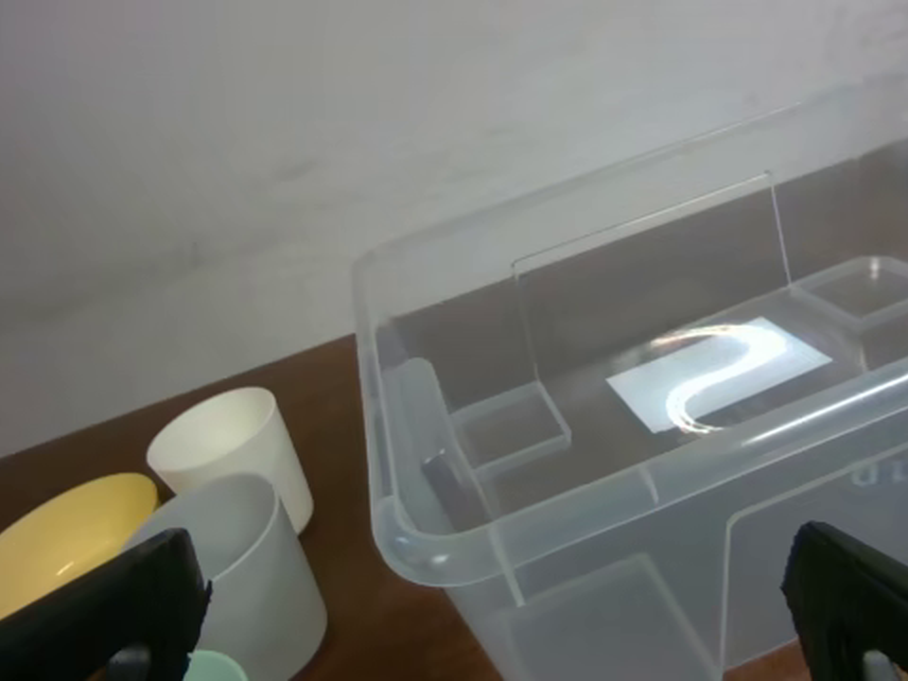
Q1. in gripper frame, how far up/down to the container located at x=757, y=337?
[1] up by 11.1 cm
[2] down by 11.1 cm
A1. [2] down by 11.1 cm

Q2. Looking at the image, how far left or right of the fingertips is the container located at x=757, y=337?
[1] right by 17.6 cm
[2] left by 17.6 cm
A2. [1] right by 17.6 cm

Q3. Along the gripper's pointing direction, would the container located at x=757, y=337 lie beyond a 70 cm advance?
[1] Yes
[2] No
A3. [2] No

